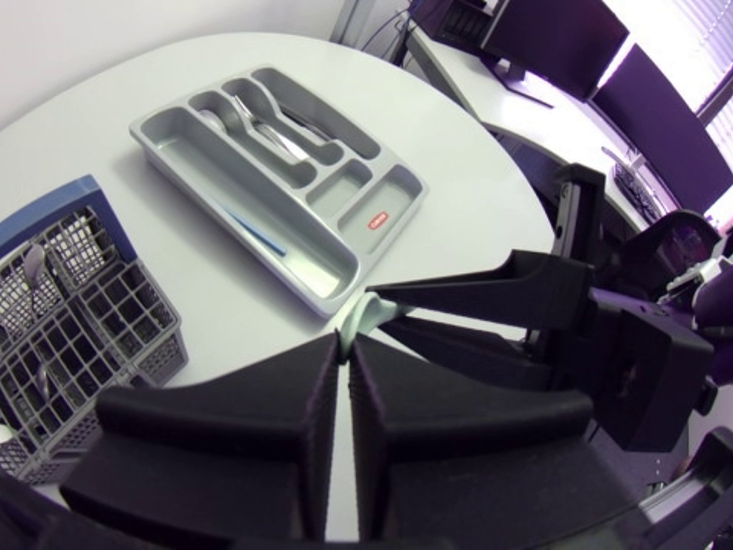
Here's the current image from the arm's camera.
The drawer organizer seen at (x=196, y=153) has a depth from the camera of 0.426 m.
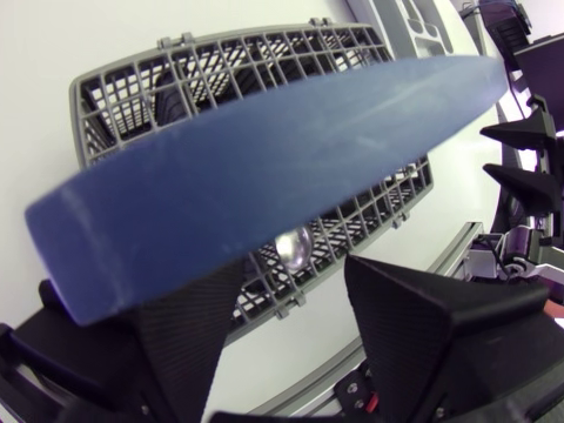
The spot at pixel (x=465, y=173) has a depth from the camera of 0.470 m.
